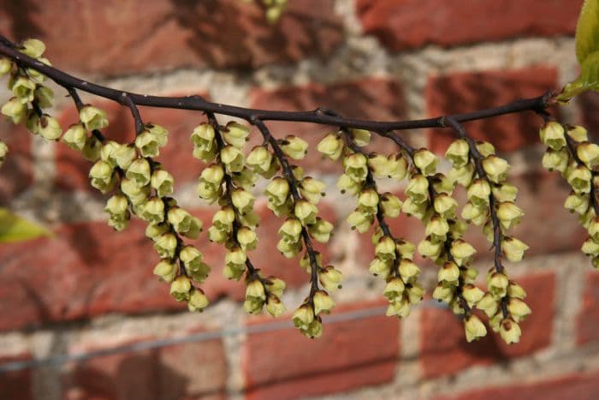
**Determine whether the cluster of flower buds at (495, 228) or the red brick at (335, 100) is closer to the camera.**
The cluster of flower buds.

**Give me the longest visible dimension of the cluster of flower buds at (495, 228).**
81 mm.

